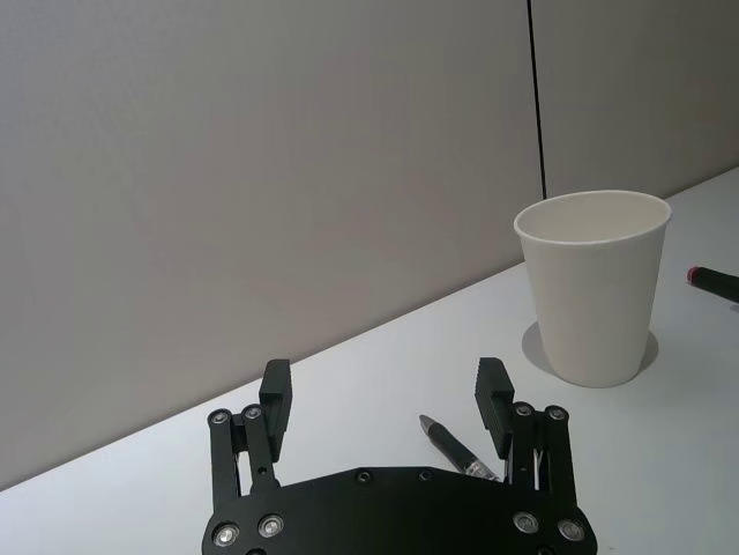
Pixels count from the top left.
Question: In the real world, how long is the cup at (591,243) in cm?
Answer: ~13.2 cm.

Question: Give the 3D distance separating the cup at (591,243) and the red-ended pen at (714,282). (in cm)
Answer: ~19.4 cm.

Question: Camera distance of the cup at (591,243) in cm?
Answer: ~24.9 cm.

